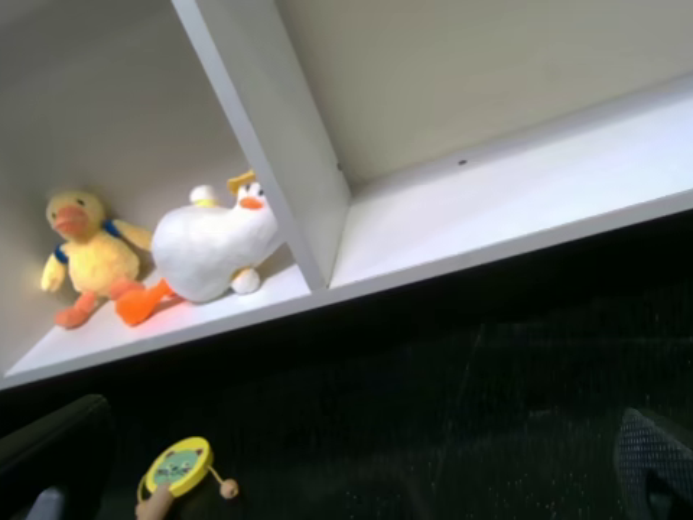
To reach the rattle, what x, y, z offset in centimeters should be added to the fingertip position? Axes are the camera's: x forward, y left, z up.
(24.1, 11.6, -11.2)
